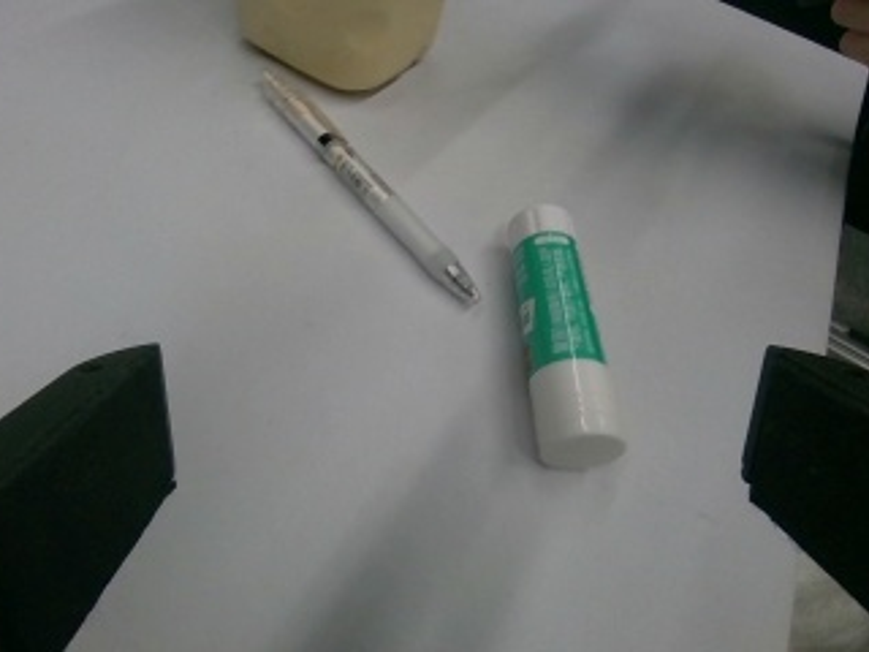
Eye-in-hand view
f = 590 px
(1) What's the actual width across the glue stick?
Solution: 2 cm
(2) Given the pen and the glue stick, return the one closer to the camera.
Solution: the glue stick
(3) In the actual world, the pen at (291,101) is how far from the glue stick at (571,387)?
Solution: 17 cm
